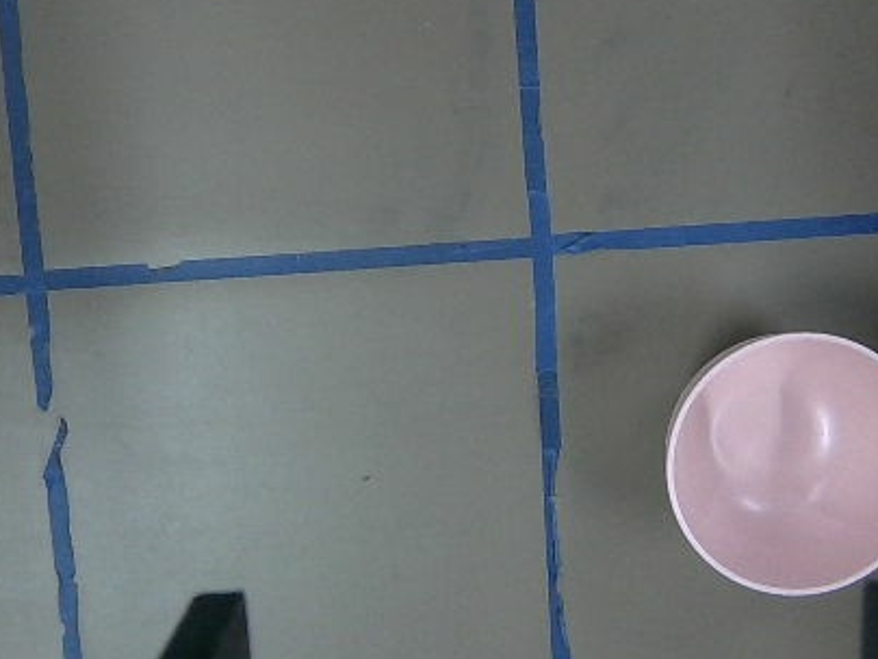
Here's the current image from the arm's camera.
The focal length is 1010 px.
Prompt: Left or right: which way must the jaws travel to line up with the bowl at x=801, y=441?
Response: Right.

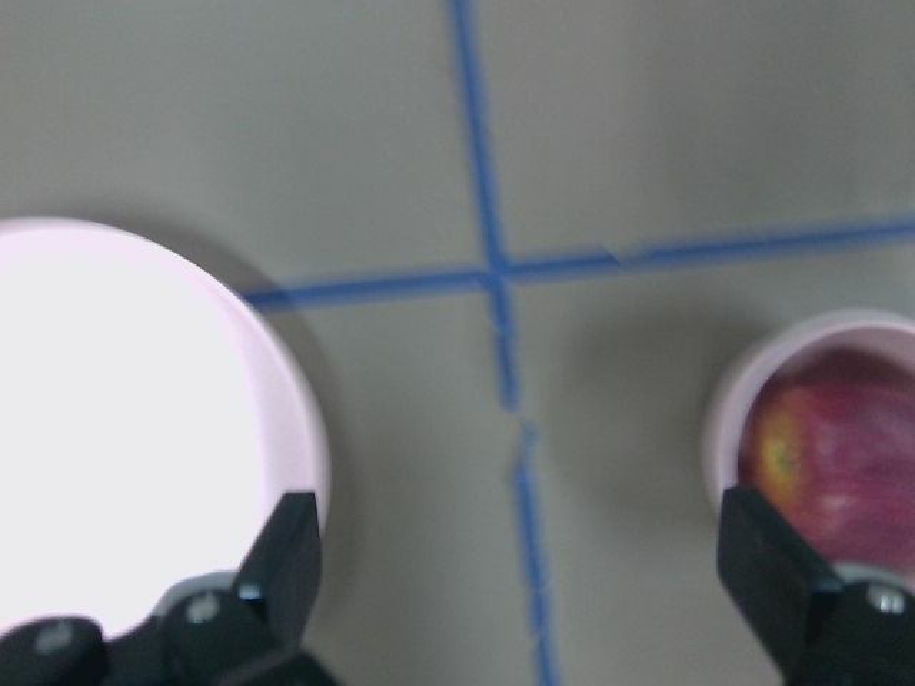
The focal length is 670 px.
Prompt: Left or right: which way must the jaws travel to line up with the apple?
Response: Right.

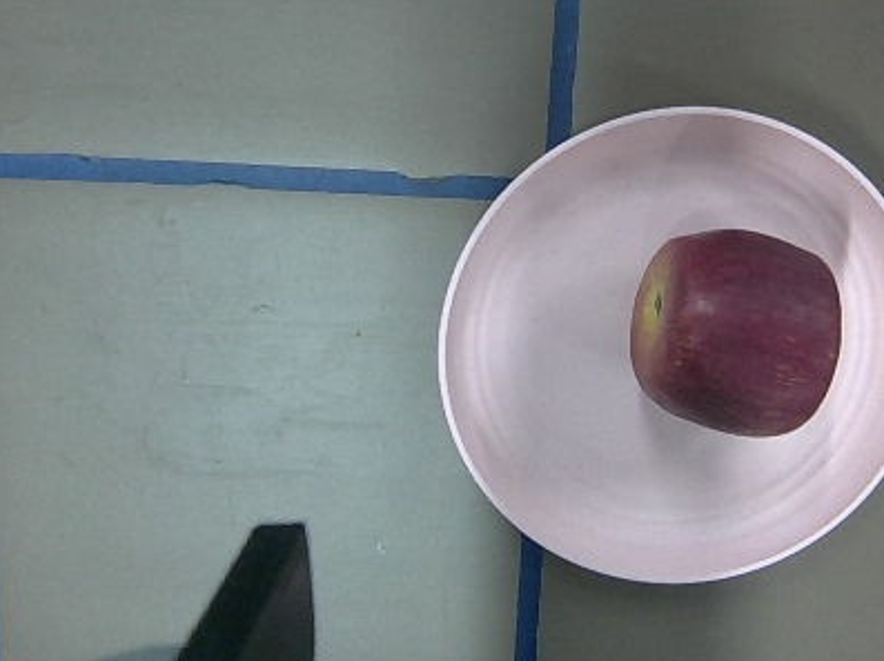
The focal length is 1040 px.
Prompt: Left or right: which way must the jaws travel to line up with the apple?
Response: Right.

